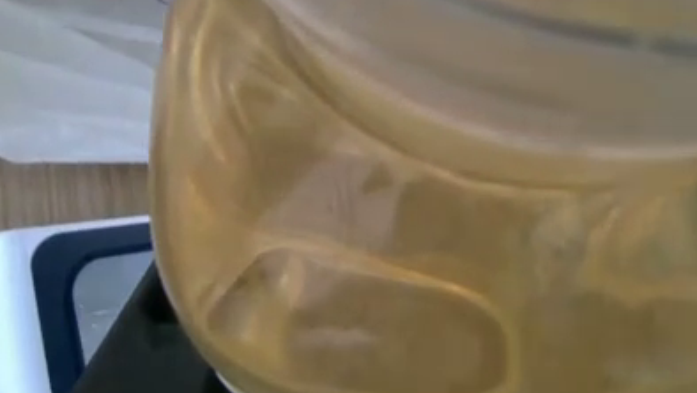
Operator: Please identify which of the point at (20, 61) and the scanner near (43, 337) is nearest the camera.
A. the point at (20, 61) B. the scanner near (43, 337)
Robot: B
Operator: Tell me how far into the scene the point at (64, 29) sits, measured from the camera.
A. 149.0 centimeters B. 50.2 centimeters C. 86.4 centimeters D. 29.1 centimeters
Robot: D
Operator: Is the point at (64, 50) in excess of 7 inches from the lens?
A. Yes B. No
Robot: A
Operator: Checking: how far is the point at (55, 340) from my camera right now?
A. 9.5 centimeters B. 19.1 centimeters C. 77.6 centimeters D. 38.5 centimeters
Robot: B
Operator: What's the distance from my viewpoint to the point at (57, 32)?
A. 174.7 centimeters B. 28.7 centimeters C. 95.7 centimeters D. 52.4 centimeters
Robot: B
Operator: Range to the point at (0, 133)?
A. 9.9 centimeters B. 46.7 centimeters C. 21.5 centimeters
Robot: C
